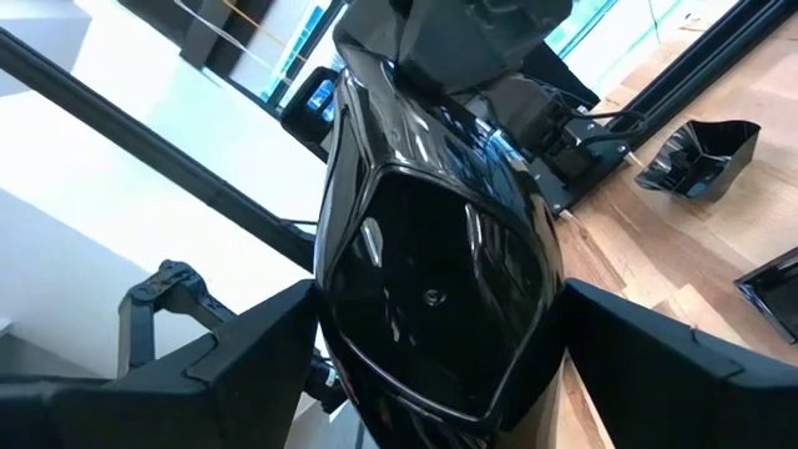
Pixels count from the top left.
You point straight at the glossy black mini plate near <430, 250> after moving 0.5 centimeters left and 1.9 centimeters up.
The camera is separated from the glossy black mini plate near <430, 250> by 8.8 centimeters.
